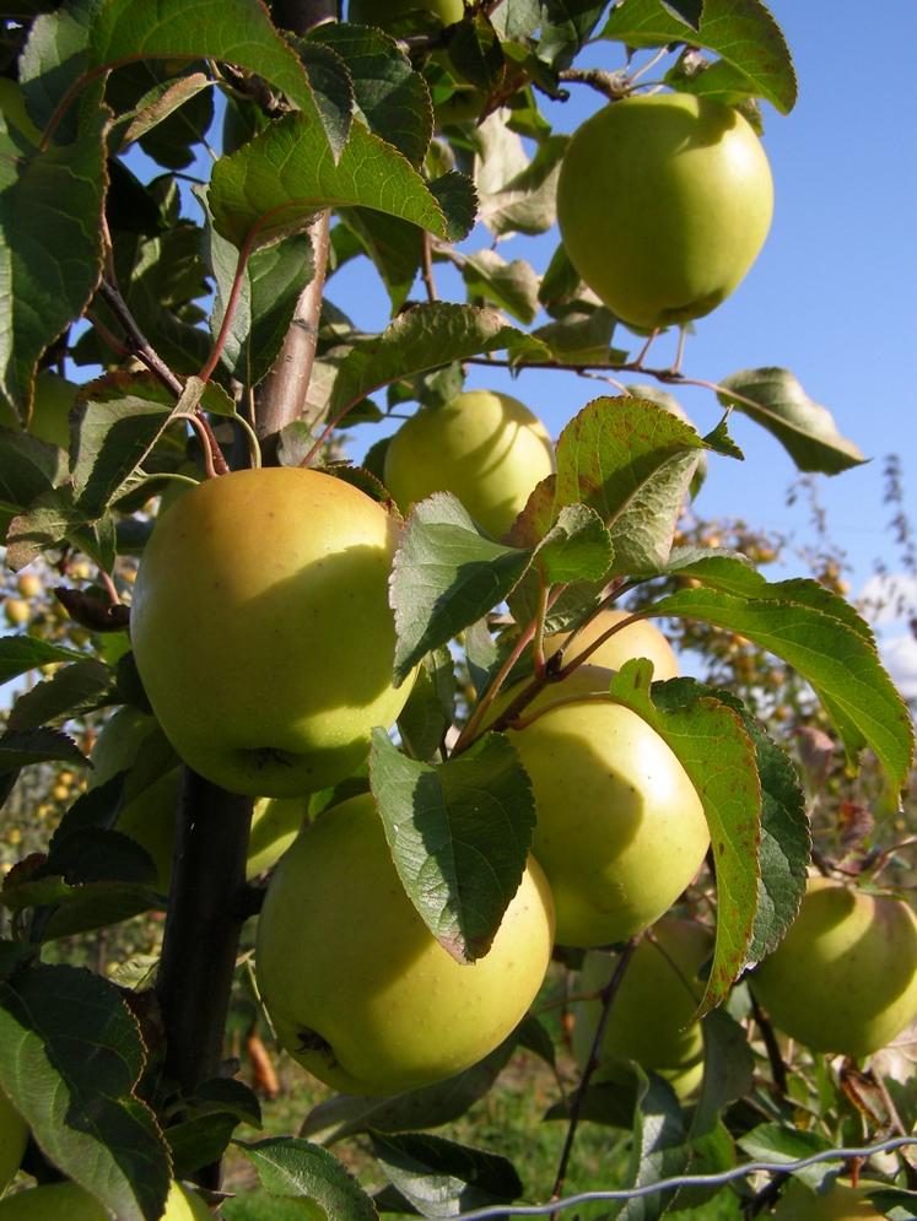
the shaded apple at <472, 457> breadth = 59 mm
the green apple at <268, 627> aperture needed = 63 mm
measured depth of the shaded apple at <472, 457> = 621 mm
